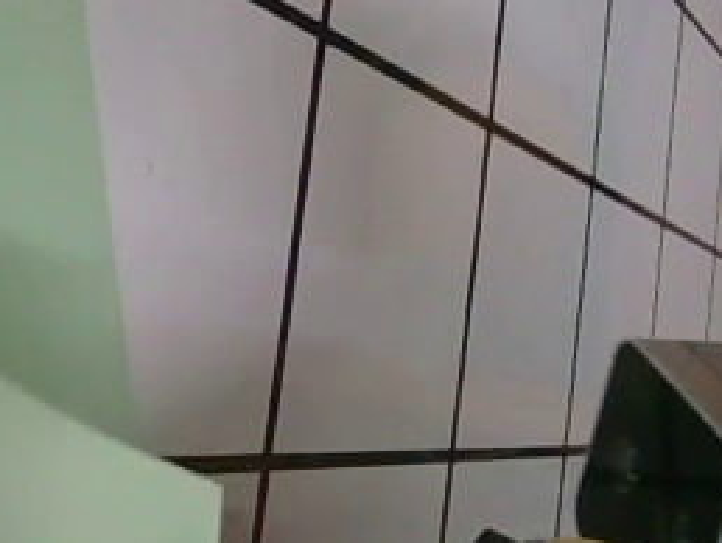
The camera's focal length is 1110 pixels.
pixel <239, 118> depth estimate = 9.2 in
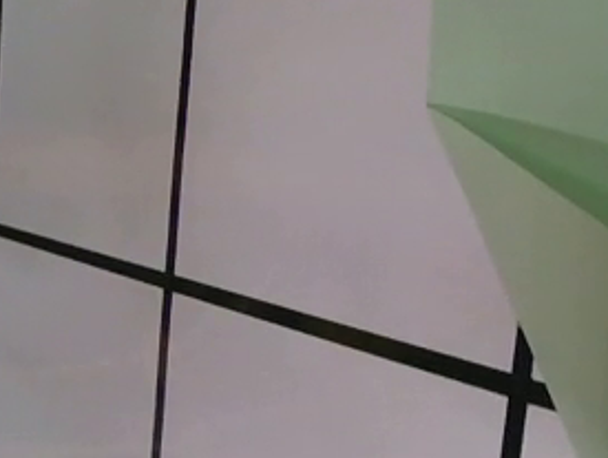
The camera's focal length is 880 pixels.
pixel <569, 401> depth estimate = 5.1 in
